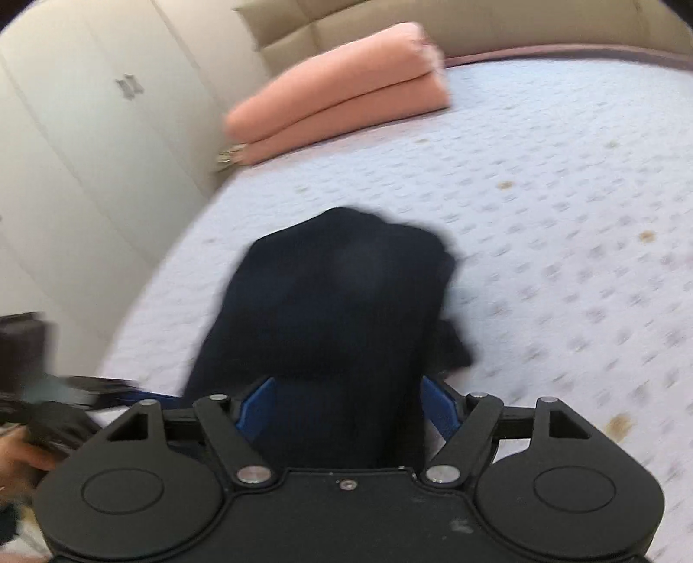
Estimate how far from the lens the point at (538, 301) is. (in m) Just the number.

0.241

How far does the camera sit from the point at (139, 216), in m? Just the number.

1.127

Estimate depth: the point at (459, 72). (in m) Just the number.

0.776

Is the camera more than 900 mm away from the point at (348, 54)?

Nope

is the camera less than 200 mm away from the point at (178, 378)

Nope

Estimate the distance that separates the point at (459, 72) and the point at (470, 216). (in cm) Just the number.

79.0

